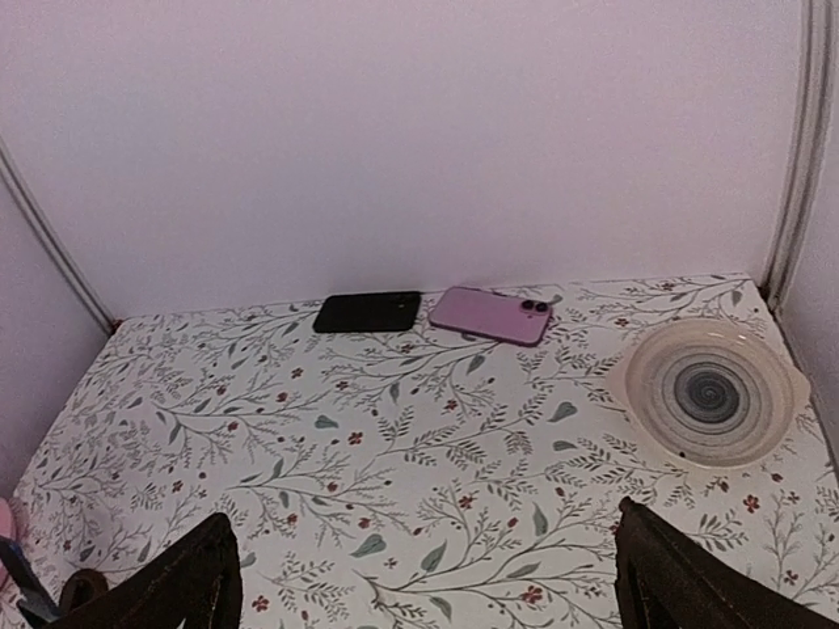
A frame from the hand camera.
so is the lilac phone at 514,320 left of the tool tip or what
no
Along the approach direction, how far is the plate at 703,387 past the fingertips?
25.1 centimeters more.
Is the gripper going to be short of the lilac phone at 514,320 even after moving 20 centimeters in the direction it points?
yes
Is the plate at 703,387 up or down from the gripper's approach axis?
Shift down.
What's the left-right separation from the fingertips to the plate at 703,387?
Approximately 28.3 centimeters right.
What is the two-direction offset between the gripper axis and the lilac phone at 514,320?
It's 11.1 centimeters right and 14.4 centimeters down.
